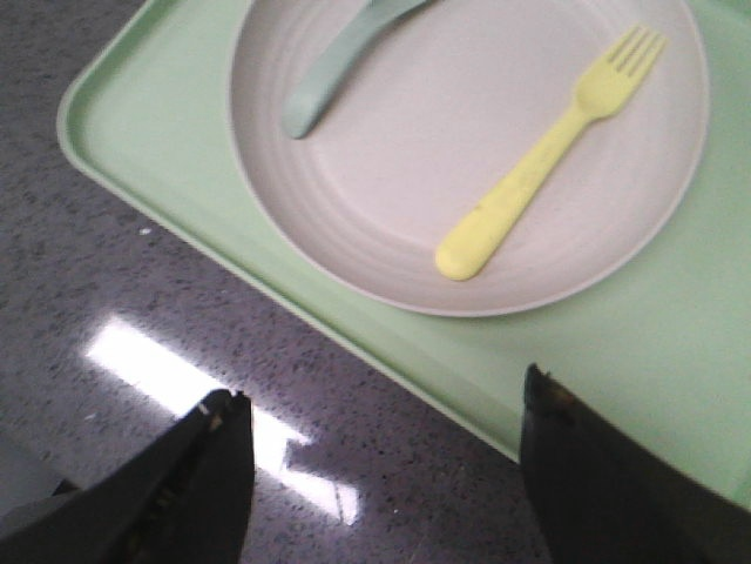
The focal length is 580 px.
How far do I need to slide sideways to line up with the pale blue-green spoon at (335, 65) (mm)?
Left by 23 mm.
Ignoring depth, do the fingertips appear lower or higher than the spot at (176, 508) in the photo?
Higher.
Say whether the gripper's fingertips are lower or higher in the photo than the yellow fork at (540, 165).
Lower.
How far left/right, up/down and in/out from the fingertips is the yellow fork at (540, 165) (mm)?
Right by 79 mm, then up by 18 mm, then forward by 188 mm.
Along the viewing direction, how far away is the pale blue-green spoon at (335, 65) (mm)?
~290 mm.
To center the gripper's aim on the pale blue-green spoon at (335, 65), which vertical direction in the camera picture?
Up.
